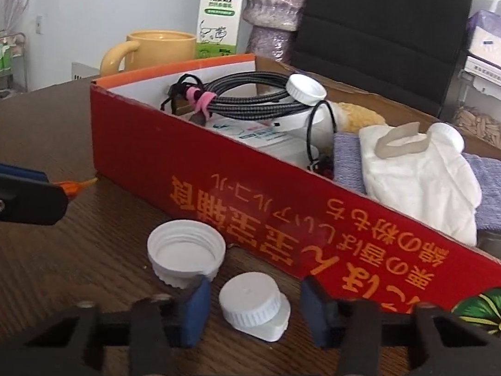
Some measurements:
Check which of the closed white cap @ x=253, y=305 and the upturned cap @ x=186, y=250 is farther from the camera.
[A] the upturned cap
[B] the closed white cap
[A]
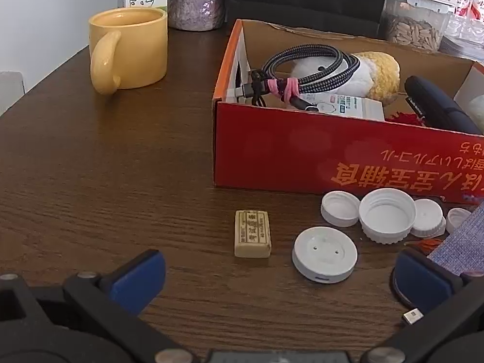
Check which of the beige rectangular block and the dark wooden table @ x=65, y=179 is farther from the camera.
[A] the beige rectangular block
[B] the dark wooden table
[B]
